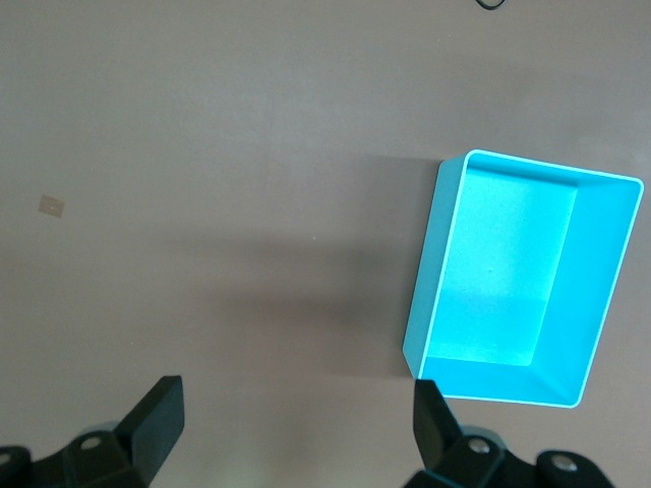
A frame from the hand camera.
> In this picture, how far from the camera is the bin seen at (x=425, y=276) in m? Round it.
0.55
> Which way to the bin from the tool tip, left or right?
right
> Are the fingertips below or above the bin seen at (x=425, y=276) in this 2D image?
below
